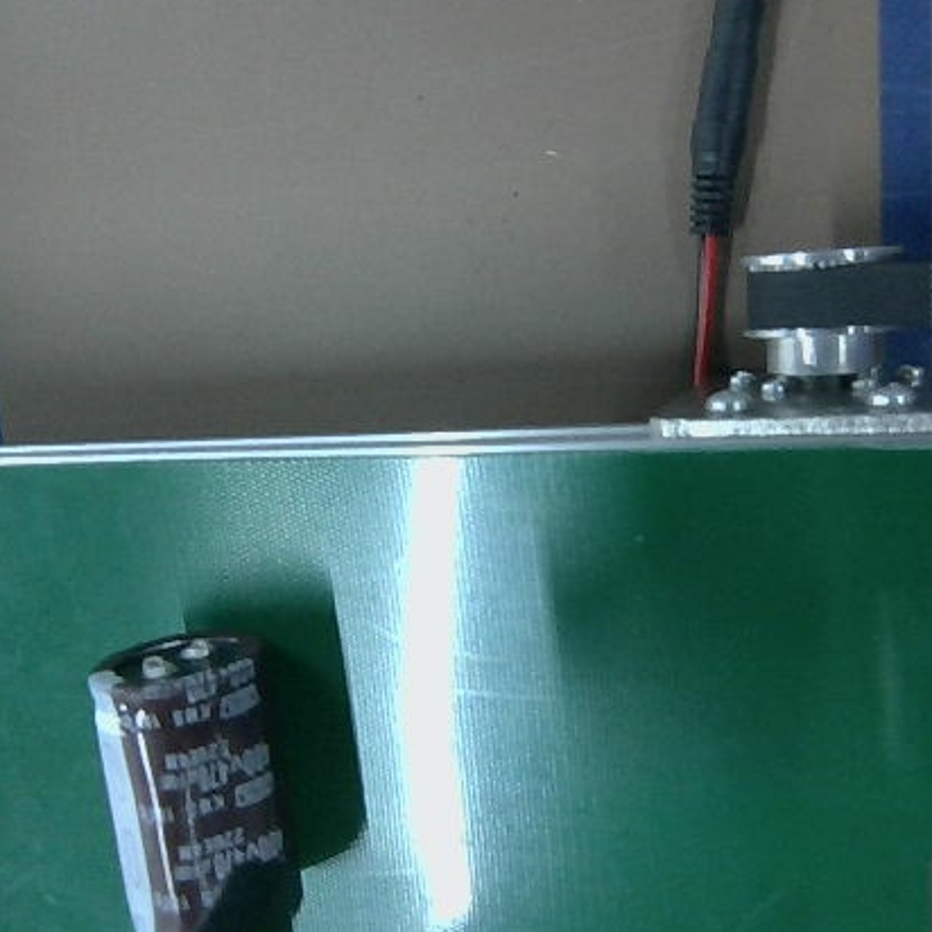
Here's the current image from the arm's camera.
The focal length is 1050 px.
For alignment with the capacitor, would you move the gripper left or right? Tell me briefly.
Left!

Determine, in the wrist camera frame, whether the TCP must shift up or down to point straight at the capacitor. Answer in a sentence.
Shift up.

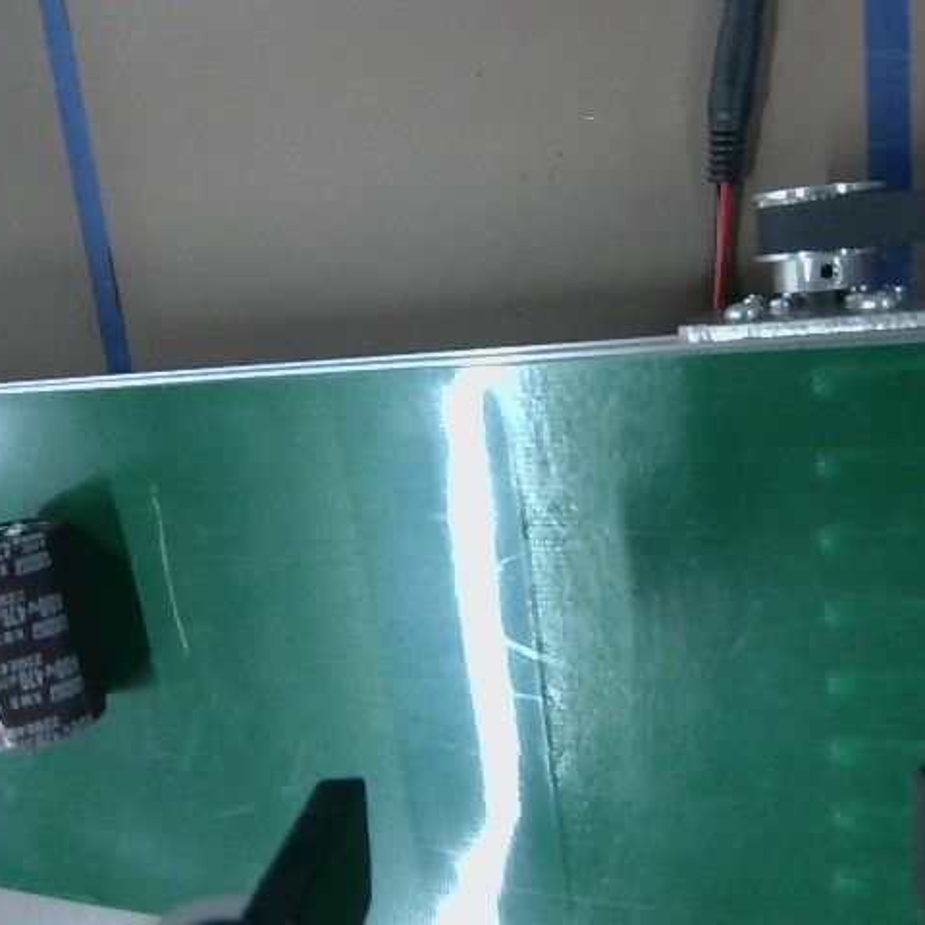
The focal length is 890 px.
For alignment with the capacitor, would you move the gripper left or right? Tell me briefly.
Left!

